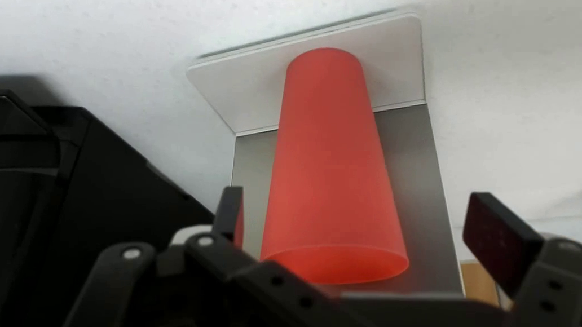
the spot at x=94, y=170 further from lens than the spot at x=120, y=252
Return a boolean.

true

depth of the spot at x=445, y=164
Measure in inches. Just the number.

19.6

Please tell me the depth of the spot at x=379, y=180 as seen from the camera. Measure in inches. Just the number.

10.0

Estimate depth: the spot at x=54, y=151. Measure in inches. Just the number.

15.4

What's the camera's distance to the spot at x=380, y=53 in inches? Just the number.

12.2

Where along the depth axis is the spot at x=449, y=250, counting from the camera in inches? Just the number.

11.4

